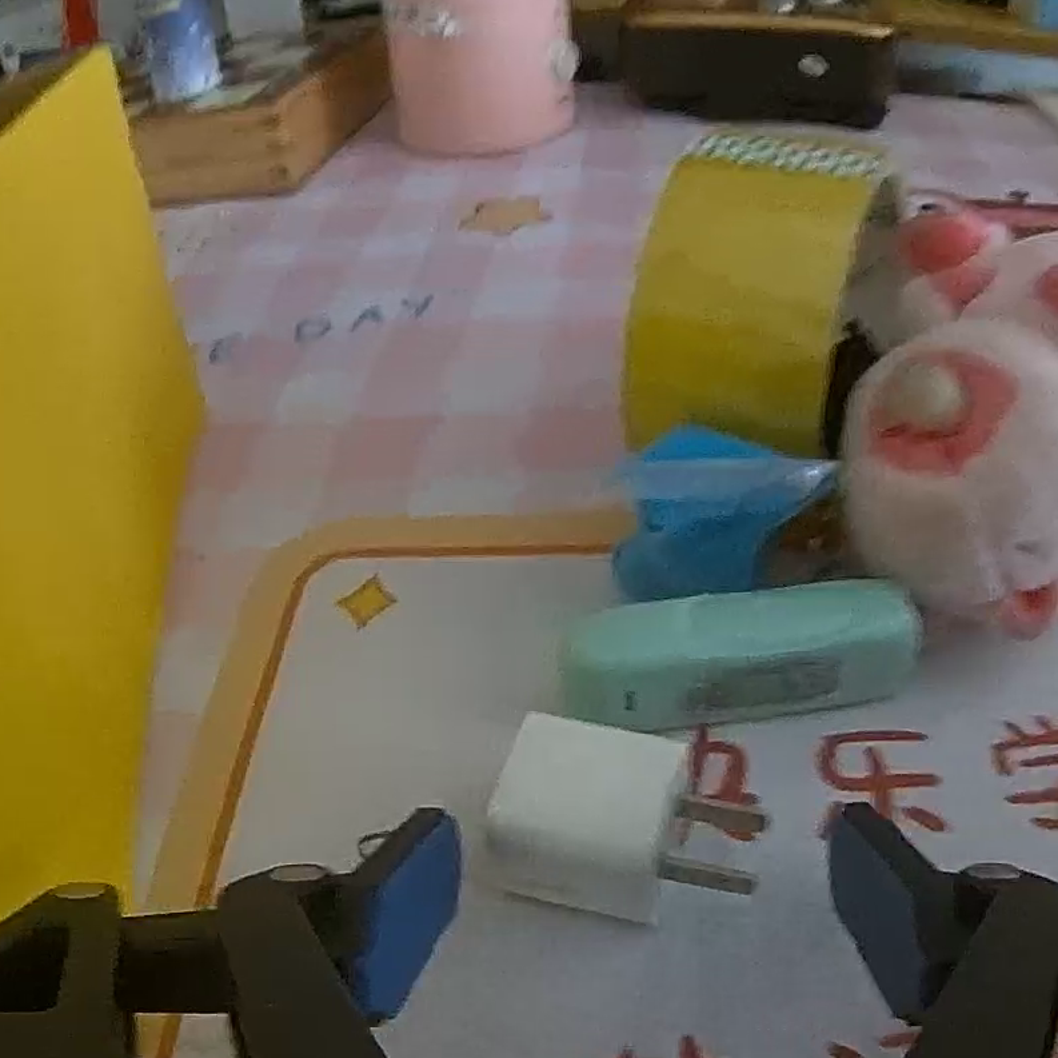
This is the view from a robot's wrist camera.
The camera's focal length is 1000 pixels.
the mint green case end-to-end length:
7 centimetres
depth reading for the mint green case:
18 centimetres
